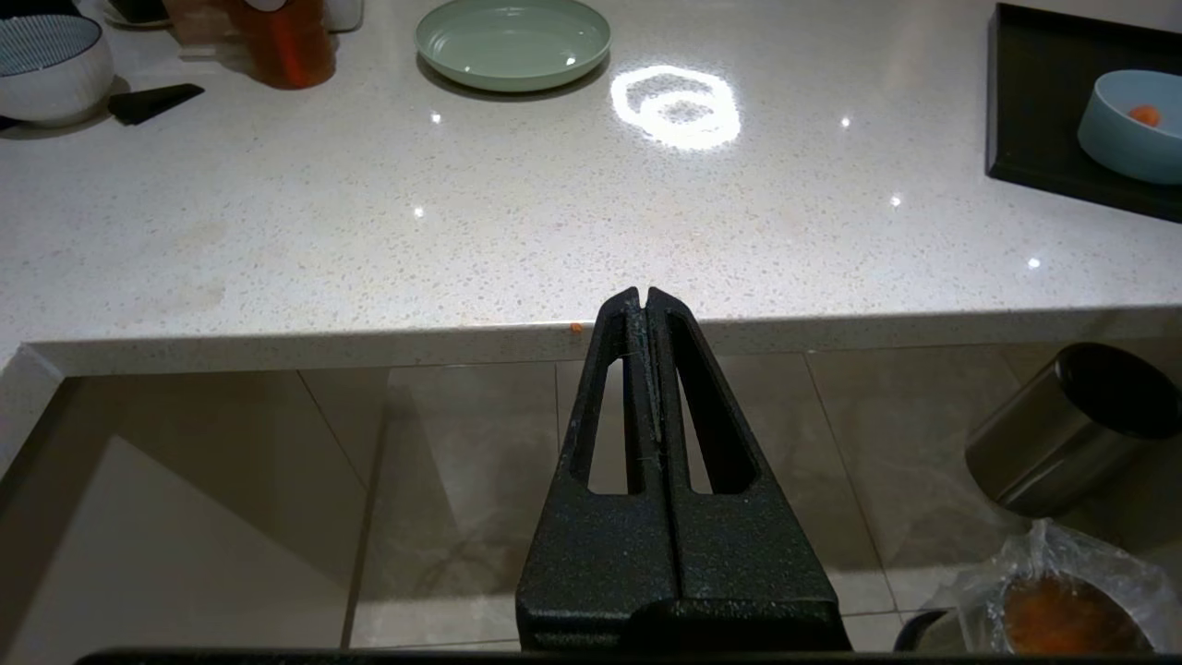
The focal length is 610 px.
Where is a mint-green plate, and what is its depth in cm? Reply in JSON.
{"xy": [502, 44], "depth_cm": 63.4}
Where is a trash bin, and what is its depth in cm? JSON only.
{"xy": [1097, 405], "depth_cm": 104.9}
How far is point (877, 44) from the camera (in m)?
0.679
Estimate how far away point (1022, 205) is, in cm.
49.9
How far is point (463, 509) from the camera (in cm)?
121.4
